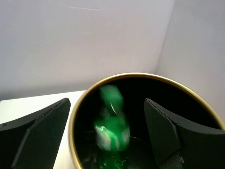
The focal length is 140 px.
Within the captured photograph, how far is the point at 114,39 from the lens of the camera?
53.1 centimetres

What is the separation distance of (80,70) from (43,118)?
509mm

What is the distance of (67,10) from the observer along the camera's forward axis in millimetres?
430

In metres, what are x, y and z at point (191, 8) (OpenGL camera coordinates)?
(0.238, 0.234, -0.409)

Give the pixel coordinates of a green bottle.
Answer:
(112,123)

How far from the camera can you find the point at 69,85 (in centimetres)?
62.6

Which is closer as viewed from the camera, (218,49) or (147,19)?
(218,49)

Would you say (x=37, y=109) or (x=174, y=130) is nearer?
(x=174, y=130)

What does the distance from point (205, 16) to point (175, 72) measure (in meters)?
0.21

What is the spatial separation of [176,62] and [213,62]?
15.6 cm

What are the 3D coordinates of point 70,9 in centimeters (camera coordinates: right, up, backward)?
(-13.4, 24.3, -43.1)

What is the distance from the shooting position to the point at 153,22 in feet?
1.71

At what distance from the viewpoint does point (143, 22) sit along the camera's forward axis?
0.51 meters

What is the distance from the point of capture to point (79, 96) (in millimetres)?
584

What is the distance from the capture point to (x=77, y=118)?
21.1 centimetres

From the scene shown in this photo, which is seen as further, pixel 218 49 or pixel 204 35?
pixel 204 35

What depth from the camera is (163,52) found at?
1.945 ft

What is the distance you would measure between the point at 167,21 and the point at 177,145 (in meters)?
0.56
